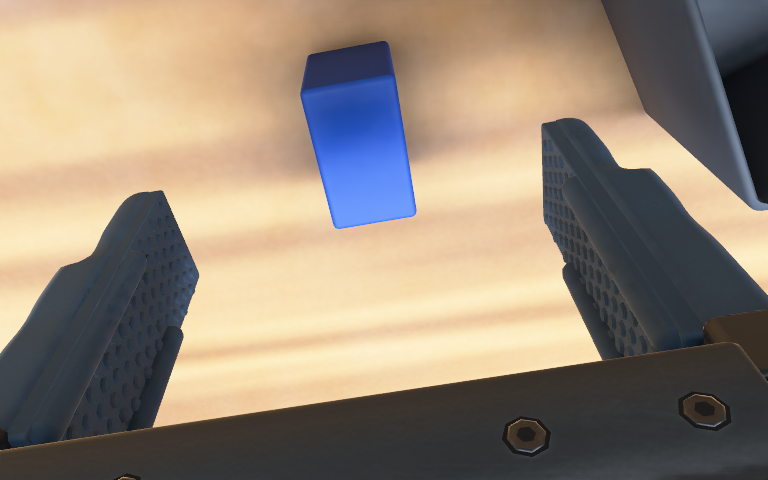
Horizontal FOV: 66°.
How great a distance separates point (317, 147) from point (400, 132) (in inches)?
1.07

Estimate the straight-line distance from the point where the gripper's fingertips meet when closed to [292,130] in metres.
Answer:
0.088

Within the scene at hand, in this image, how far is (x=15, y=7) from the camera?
0.655 feet

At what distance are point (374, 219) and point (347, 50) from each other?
60mm

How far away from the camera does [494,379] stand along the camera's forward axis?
0.067m

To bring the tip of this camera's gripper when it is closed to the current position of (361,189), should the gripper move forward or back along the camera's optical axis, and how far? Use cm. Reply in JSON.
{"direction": "forward", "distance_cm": 4.7}

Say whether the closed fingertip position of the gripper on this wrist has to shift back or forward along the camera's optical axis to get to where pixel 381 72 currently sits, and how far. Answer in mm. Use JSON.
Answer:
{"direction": "forward", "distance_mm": 29}

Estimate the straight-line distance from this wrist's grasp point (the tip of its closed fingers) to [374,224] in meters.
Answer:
0.102

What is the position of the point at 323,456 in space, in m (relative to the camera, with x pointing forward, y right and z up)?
(0.062, -0.006, -0.023)

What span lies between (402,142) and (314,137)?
28 millimetres

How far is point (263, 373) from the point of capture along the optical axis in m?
0.303

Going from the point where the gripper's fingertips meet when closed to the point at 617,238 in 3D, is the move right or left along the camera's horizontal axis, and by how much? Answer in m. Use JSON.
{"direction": "right", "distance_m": 0.046}

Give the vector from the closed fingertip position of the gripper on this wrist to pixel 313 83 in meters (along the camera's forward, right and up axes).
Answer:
(0.031, -0.016, 0.040)

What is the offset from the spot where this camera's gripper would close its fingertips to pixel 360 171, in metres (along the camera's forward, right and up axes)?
(0.043, -0.001, 0.013)

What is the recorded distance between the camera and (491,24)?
21.1 centimetres

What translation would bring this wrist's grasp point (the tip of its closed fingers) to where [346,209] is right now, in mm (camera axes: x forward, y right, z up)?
(51, -6, 1)

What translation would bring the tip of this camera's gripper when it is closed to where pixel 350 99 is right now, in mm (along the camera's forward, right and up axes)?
(29, -4, 34)

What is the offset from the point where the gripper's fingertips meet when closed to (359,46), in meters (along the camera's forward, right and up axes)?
(0.056, -0.002, 0.059)

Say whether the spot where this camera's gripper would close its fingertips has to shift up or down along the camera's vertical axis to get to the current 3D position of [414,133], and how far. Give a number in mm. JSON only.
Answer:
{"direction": "up", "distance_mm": 33}

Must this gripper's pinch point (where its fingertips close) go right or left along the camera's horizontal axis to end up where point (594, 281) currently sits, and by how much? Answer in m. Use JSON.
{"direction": "right", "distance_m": 0.049}
